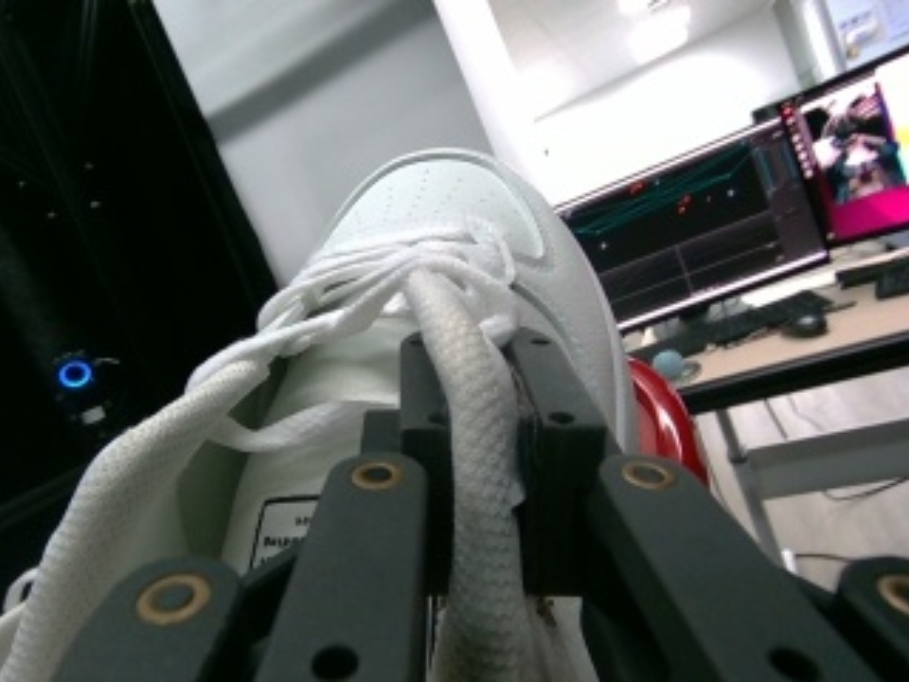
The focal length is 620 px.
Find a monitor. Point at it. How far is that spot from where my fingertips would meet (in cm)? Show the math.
Where the fingertips would meet: at (470, 387), depth: about 11.2 cm
Monitor: at (691, 231), depth: about 145.3 cm
Ahead = object depth - fingertip depth = 145.3 - 11.2 = 134.1 cm
Right of the fingertips: about 63.2 cm
Down from the fingertips: about -27.0 cm
Total distance = sqrt(ahead^2 + right^2 + down^2) = sqrt(134.1^2 + 63.2^2 + (-27.0)^2) = 150.7 cm
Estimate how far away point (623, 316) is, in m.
1.526
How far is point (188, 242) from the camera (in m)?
1.394
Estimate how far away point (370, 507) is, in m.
0.068
